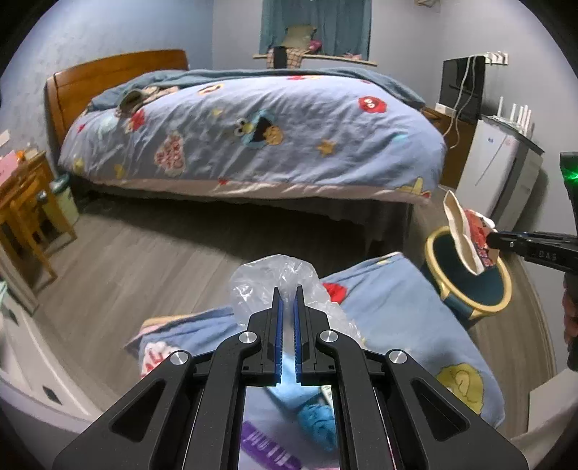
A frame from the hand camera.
**Question:** distance camera the spot at (231, 323)
1) 779mm 2) 486mm 3) 303mm 4) 189mm
**Answer:** 3

**Question:** Is the spot at (275, 156) nearer to the point the photo was taken from than the spot at (179, 217)?
1) Yes 2) No
**Answer:** 1

**Question:** the spot at (277, 78) or the spot at (357, 175) nearer to camera
1) the spot at (277, 78) 2) the spot at (357, 175)
**Answer:** 2

